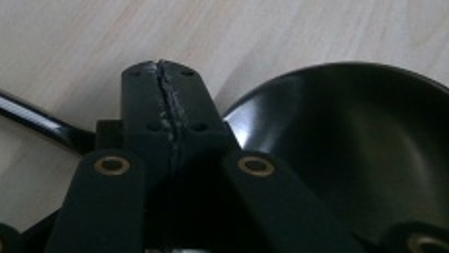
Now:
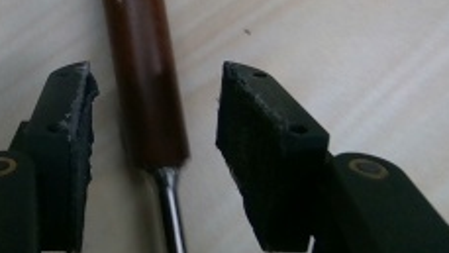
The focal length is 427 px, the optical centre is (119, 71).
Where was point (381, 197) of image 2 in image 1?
on the gripper
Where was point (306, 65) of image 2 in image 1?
out of view
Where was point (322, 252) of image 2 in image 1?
on the gripper
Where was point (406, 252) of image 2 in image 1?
on the gripper
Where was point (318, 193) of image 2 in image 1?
on the gripper
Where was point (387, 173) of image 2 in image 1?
on the gripper
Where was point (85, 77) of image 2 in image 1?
on the gripper
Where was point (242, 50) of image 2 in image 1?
out of view
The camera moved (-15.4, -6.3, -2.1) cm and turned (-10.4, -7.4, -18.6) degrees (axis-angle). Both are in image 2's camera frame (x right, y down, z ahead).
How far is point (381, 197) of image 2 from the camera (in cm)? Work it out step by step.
Match in image 1: it moves with the camera, so can't triangulate
Depth by eye: about 6.1 cm
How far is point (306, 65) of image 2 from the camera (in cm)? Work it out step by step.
Match in image 1: out of view, so can't triangulate
Depth by eye: about 13.8 cm
